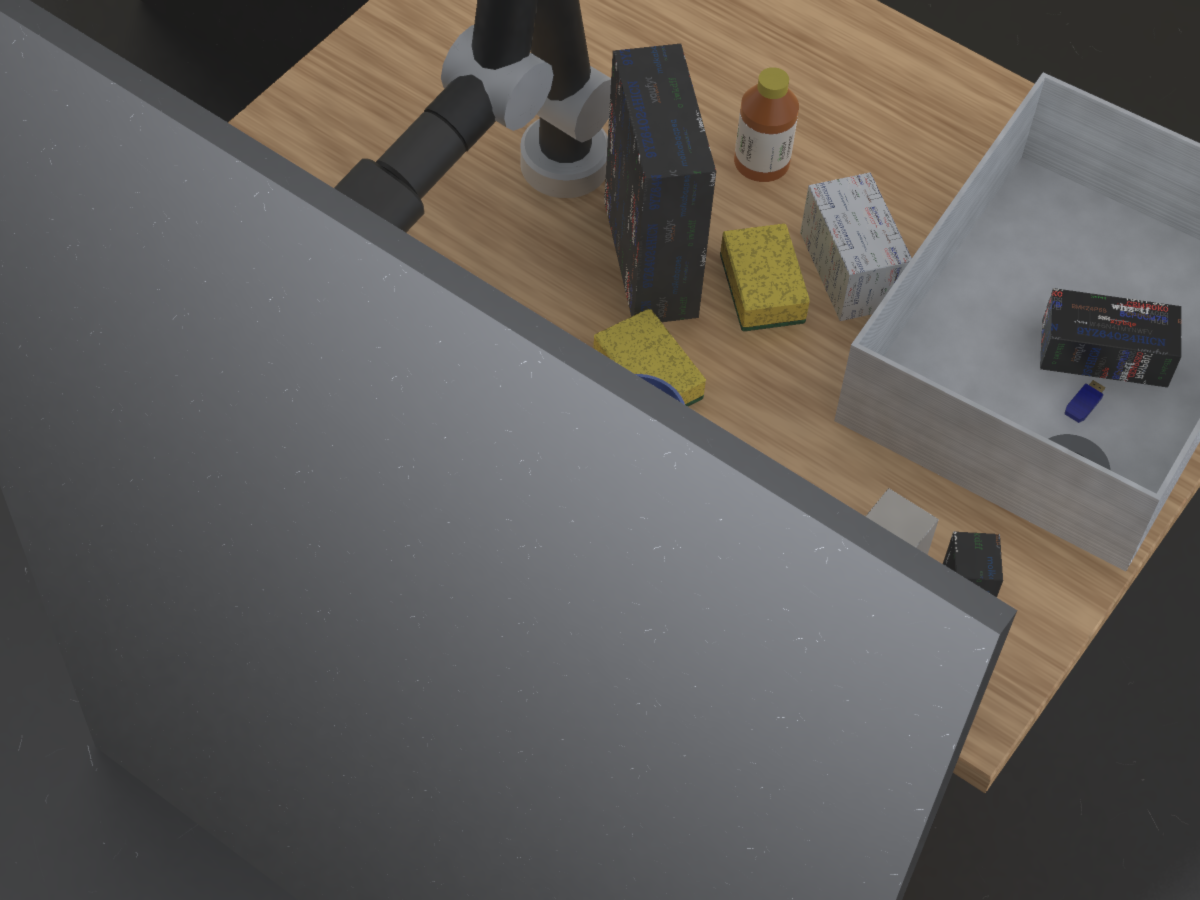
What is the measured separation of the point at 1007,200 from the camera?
2168 mm

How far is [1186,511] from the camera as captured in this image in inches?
117.51

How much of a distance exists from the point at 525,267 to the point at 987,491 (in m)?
0.50

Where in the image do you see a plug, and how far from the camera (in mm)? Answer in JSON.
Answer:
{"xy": [1084, 401], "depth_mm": 2022}

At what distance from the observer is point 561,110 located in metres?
2.06

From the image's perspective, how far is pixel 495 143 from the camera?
2190 mm

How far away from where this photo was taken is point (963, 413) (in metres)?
1.90

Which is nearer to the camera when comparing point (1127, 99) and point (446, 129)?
point (446, 129)

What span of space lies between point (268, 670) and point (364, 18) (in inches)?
27.80

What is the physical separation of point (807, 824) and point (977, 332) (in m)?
0.68

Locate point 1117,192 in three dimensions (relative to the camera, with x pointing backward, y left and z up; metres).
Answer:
(-2.163, -0.523, 0.260)

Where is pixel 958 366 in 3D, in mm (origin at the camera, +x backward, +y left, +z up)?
(-2049, -343, 80)

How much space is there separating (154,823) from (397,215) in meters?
1.12

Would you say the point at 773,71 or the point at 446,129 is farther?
the point at 773,71

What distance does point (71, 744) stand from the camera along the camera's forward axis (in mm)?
2728

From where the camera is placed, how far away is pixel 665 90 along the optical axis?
76.66 inches

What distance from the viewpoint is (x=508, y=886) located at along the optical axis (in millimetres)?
2085

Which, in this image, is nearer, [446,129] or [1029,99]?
[446,129]
